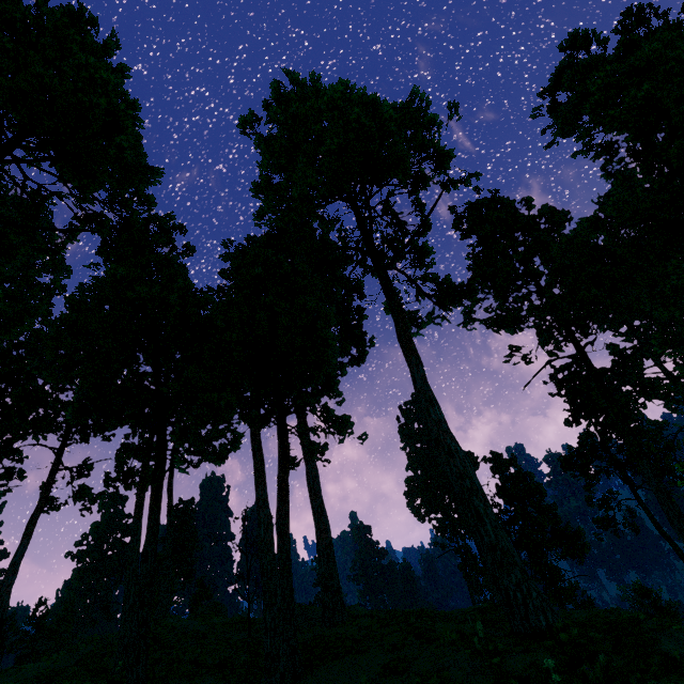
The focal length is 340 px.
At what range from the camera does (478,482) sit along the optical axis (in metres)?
13.4

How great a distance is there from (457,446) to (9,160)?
69.6ft

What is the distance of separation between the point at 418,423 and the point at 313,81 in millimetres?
58299

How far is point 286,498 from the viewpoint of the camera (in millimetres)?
16609

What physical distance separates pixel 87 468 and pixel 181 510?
140ft

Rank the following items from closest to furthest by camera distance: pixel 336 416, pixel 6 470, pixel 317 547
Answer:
pixel 336 416
pixel 317 547
pixel 6 470

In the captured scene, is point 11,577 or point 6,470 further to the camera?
point 6,470

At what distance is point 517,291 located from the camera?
28.0 metres

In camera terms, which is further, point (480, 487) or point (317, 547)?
point (317, 547)

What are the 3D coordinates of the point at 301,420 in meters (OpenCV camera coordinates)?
(-3.12, 6.12, 26.64)

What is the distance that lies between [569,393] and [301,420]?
2770cm

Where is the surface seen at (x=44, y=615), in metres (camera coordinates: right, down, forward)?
(-35.33, 32.41, 40.59)

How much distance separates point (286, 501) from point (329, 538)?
6899 millimetres

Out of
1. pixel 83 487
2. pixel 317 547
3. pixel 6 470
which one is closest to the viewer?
pixel 317 547

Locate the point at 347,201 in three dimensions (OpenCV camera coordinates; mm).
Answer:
(400, -9567, 23281)

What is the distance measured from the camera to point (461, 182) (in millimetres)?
23844

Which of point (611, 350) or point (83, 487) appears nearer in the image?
point (83, 487)

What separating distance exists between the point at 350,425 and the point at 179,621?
24228mm

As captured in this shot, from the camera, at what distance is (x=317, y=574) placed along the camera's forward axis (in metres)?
73.4

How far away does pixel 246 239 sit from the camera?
24.2 meters

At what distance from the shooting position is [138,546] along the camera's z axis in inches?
843

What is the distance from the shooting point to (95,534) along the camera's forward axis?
230 feet

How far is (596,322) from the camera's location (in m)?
29.7
